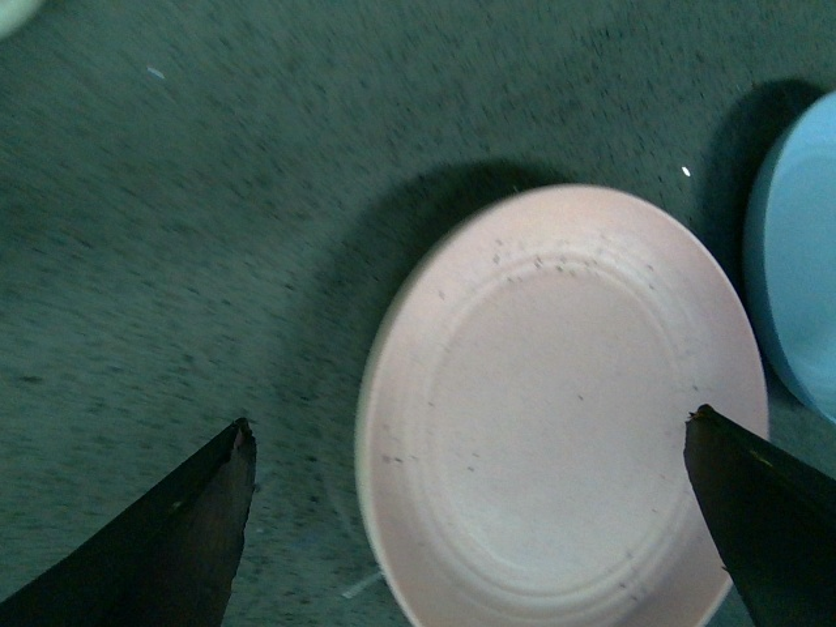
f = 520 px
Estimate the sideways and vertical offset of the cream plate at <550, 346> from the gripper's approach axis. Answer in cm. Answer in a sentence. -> To line the gripper up with the cream plate at <550, 346> in its own frame, it should move 5.5 cm to the right and 6.6 cm down.
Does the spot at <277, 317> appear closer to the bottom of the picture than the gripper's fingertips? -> No.
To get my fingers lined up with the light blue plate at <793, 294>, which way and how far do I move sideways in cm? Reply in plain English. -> For the light blue plate at <793, 294>: 22.7 cm to the right.
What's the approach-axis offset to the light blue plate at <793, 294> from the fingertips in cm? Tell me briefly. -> Approx. 21.1 cm.
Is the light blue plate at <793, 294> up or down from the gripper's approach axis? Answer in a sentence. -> In gripper coordinates, the vertical direction toward the light blue plate at <793, 294> is down.
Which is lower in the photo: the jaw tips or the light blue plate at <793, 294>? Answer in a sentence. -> The jaw tips are lower in the photo.
